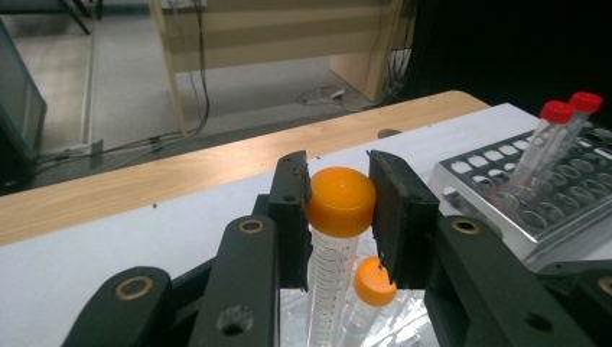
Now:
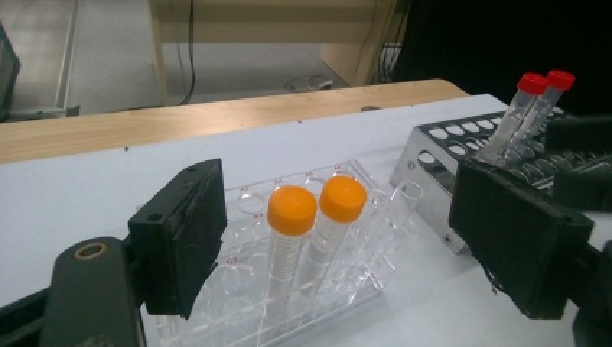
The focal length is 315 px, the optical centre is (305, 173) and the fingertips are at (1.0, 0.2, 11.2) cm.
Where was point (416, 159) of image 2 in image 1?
[441, 194]
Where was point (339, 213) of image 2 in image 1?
[371, 296]
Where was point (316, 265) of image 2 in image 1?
[353, 336]
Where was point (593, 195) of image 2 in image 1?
out of view
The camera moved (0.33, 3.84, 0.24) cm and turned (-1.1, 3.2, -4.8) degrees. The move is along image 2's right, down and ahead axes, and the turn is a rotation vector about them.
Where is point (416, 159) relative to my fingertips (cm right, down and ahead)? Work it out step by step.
In image 1: (441, 194)
Lens distortion: small
Without the rotation = (441, 194) rotated by (1.1, -3.2, 4.8) degrees = (419, 198)
Shift in y = 198 - 159 = 39 px
Pixels from centre = 198 - 173 = 25 px
Depth = (focal length × move down - pixels from centre × move ahead) / shift = (315 × 3.84 - 25 × 0.24) / 39 = (1209.6 - 6) / 39 = 1203.6 / 39 = 30.9 cm
Right of the camera = (x - centre x) × depth / focal length = (416 - 305) × 30.9 / 315 = 10.9 cm
Down from the camera = (y - centre y) × depth / focal length = (159 - 173) × 30.9 / 315 = -1.4 cm
From the fingertips = (right, down, depth) - fingertips = (10.9, -1.4, 30.9) - (1.0, 0.2, 11.2) = (9.9, -1.6, 19.7) cm
Would the fingertips close on that exact spot? no
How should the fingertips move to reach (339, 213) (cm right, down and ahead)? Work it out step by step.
In image 1: (371, 296)
Lens distortion: small
Without the rotation = (371, 296) rotated by (1.1, -3.2, 4.8) degrees = (342, 292)
Shift in y = 292 - 213 = 79 px
Pixels from centre = 292 - 173 = 119 px
Depth = (focal length × move down - pixels from centre × move ahead) / shift = (315 × 3.84 - 119 × 0.24) / 79 = (1209.6 - 28.56) / 79 = 1181.04 / 79 = 14.9 cm
Right of the camera = (x - centre x) × depth / focal length = (339 - 305) × 14.9 / 315 = 1.6 cm
Down from the camera = (y - centre y) × depth / focal length = (213 - 173) × 14.9 / 315 = 1.9 cm
From the fingertips = (right, down, depth) - fingertips = (1.6, 1.9, 14.9) - (1.0, 0.2, 11.2) = (0.6, 1.7, 3.7) cm
Would the fingertips close on that exact spot? no
